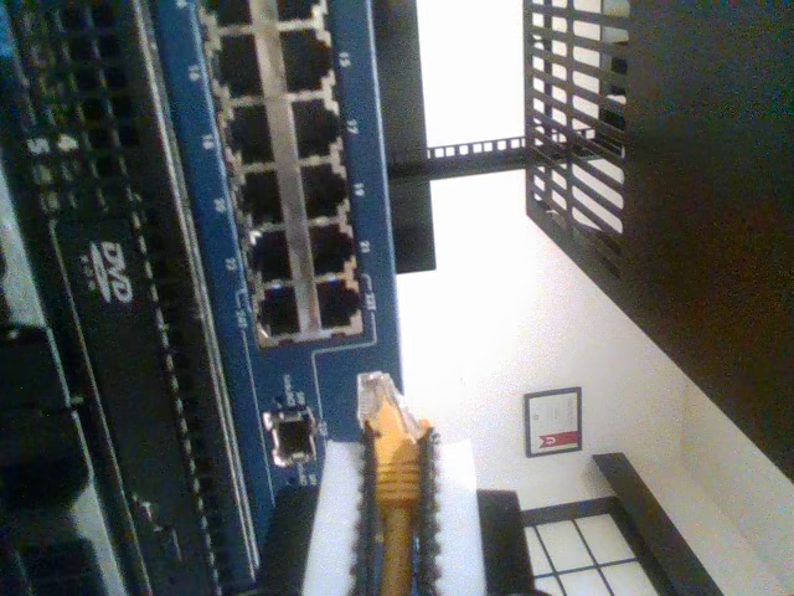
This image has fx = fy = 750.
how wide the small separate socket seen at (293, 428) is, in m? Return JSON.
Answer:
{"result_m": 0.012}
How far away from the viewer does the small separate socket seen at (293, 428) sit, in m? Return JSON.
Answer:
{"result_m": 0.195}
